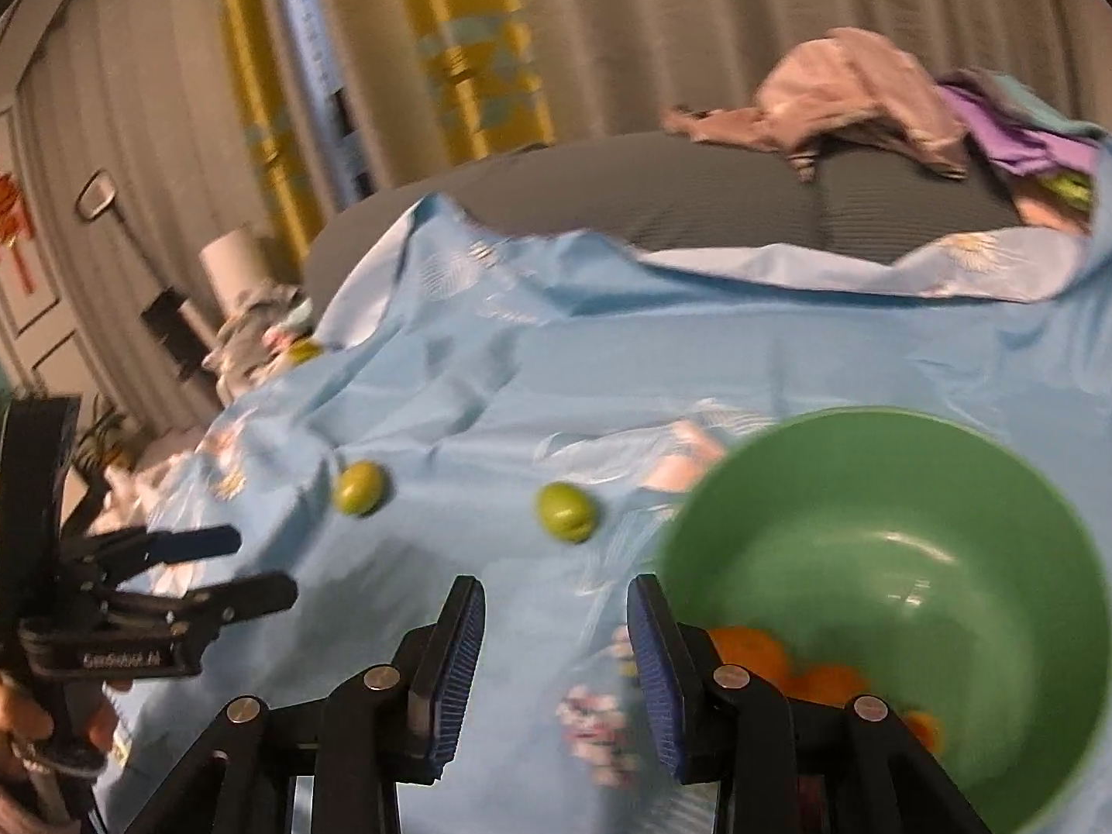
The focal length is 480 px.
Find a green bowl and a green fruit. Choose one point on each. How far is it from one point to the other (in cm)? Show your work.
Green bowl: at (899, 548), depth ≈ 20.7 cm
Green fruit: at (567, 513), depth ≈ 27.5 cm
Gap across the image ≈ 17.9 cm
Depth gap = 27.5 - 20.7 = 6.8 cm
Straight-line distance = √(gap across the image² + depth gap²) = √(17.9² + 6.8²) = 19.1 cm
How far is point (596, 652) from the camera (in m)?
0.208
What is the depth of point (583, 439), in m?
0.312
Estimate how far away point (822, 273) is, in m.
0.413
